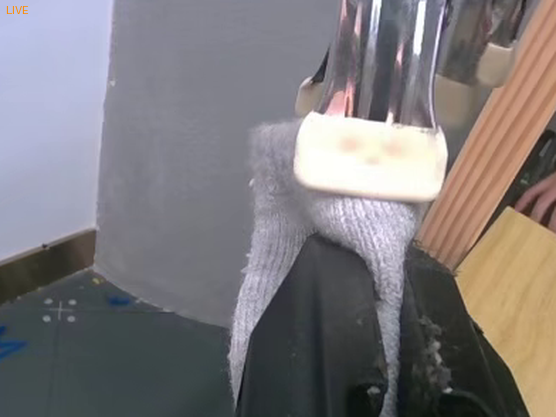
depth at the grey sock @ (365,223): 2.9 inches
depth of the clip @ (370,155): 3.0 inches
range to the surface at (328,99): 3.1 inches
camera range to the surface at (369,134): 3.0 inches
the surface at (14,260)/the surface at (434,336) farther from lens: the surface at (14,260)
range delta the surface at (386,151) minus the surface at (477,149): -12.5 inches
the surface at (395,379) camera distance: 2.7 inches
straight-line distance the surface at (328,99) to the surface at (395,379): 1.5 inches
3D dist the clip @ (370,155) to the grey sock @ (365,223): 0.4 inches
